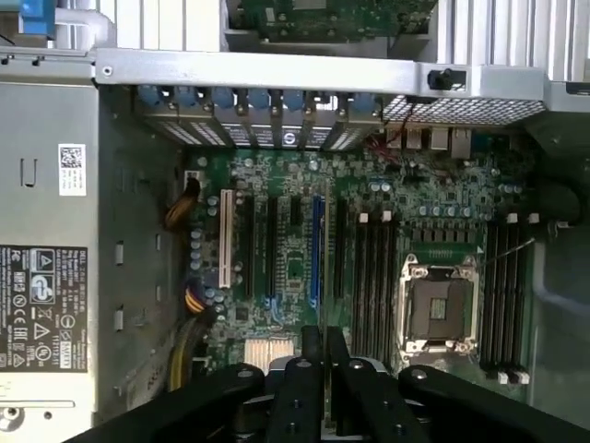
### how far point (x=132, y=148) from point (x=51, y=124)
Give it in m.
Somewhere around 0.047 m.

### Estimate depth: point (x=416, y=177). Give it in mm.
330 mm, roughly.

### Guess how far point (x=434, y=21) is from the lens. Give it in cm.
About 34.5 cm from the camera.

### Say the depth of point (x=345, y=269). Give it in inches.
I'd say 13.2 in.

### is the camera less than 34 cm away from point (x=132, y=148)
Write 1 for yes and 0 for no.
1

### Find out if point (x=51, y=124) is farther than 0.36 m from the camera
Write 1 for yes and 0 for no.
0

